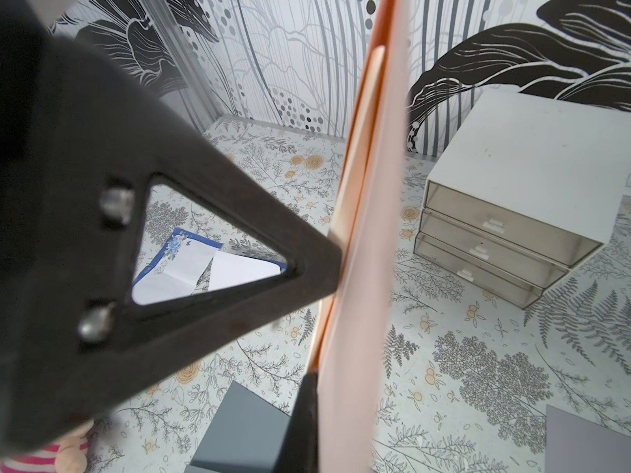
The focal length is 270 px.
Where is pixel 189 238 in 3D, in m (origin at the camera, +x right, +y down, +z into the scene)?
(-0.244, 0.003, 0.515)

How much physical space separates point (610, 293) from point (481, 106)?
266mm

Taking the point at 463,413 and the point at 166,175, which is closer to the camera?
the point at 166,175

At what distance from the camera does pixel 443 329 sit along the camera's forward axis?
1.121 feet

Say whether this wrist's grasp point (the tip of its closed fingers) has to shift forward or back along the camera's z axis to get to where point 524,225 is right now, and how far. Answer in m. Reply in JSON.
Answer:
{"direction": "forward", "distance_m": 0.156}

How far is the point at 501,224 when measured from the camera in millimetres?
266

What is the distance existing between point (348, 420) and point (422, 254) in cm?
34.6

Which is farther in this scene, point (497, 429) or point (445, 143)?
point (445, 143)

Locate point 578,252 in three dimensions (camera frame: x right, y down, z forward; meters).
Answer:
(0.238, 0.013, 0.237)

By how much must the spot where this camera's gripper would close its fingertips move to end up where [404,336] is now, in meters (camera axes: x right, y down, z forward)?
(0.116, 0.072, 0.253)

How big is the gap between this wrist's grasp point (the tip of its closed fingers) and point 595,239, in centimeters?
26.9

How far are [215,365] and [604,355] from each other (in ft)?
1.567

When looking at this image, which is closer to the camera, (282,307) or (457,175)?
(282,307)

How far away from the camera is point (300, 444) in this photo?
0.063m

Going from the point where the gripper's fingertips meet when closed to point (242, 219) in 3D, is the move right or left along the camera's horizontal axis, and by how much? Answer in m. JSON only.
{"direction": "left", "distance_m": 0.020}

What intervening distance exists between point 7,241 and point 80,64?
2.7 cm

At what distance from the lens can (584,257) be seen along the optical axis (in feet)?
0.777

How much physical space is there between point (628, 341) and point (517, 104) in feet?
0.920

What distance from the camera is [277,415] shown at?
0.333 m

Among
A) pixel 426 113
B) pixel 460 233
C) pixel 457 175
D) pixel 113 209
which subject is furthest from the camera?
pixel 426 113

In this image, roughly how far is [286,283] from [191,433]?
1.246 feet

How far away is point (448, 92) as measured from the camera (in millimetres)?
422

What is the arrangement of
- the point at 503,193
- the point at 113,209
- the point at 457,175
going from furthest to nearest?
the point at 457,175, the point at 503,193, the point at 113,209

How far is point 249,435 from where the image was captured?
1.079 ft

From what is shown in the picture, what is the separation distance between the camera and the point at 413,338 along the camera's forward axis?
34.4 centimetres

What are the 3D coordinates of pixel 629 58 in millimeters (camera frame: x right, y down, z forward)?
(357, -189, 298)

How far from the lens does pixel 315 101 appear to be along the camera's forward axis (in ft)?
1.844
